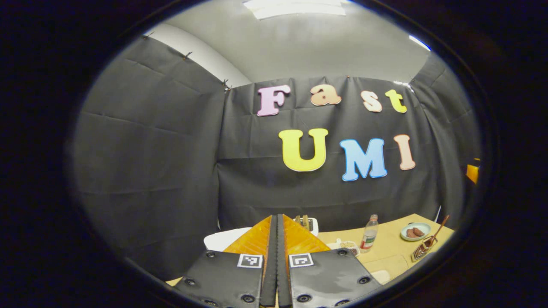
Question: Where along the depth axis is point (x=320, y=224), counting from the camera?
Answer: Approximately 0.76 m.

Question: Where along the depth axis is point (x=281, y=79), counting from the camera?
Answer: Approximately 1.09 m.

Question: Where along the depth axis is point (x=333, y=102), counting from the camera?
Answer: Approximately 0.92 m.

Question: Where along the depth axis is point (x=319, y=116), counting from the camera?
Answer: Approximately 0.93 m.

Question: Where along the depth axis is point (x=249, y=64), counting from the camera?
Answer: Approximately 2.42 m.

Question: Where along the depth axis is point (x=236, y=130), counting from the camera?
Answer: Approximately 1.06 m.

